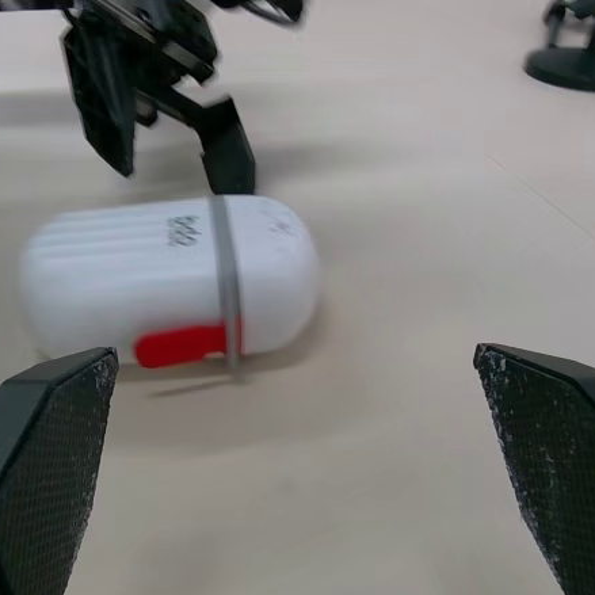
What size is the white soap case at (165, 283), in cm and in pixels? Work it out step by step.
True span ≈ 10.3 cm
Edge pixels: (22, 297), (316, 269)
Span in the image = √((316 − 22)² + (297 − 269)²) = 295 px
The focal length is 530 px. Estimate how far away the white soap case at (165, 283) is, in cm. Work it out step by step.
Distance from the camera = focal length × true span ÷ span in the image = 530 × 10.3 ÷ 295 = 18.5 cm
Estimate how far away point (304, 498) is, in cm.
15.2
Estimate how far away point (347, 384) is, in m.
0.191
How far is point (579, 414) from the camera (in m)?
0.072
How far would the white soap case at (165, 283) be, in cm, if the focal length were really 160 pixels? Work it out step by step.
Distance from the camera = focal length × true span ÷ span in the image = 160 × 10.3 ÷ 295 = 5.6 cm
